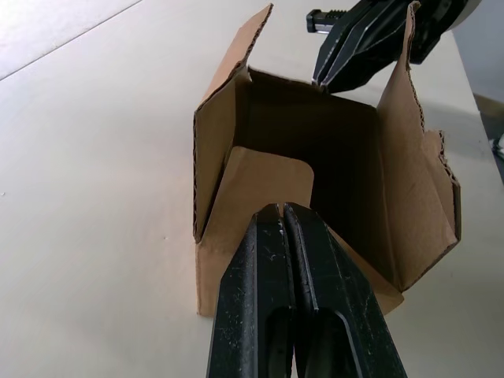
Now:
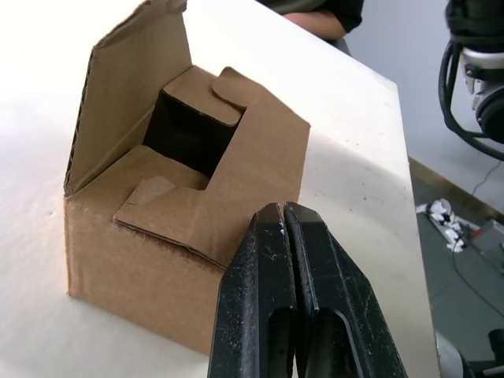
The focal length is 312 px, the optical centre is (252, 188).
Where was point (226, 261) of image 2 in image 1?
on the gripper
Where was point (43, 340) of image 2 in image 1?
[188, 354]
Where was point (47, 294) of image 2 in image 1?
[179, 315]
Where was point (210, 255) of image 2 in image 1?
hidden
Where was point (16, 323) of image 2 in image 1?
[164, 342]
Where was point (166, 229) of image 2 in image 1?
hidden
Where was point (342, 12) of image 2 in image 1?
out of view
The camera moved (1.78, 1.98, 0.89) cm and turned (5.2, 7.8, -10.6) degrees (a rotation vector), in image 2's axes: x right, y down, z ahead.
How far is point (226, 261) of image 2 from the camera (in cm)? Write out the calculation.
Match in image 1: it moves with the camera, so can't triangulate
Estimated depth ≈ 8.5 cm
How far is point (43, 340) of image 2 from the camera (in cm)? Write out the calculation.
Match in image 1: (188, 354)
Lens distortion: small
Without the rotation = (188, 354) rotated by (-5.2, -7.8, 10.6) degrees = (102, 381)
Parallax in x = 102 - 43 = 59 px
Pixels from centre = 102 - 252 = -150 px
Depth = (focal length · move right - pixels from centre · move ahead) / parallax = (312 · 1.78 - (-150) · 0.89) / 59 = (555.36 - (-133.5)) / 59 = 688.86 / 59 = 11.7 cm
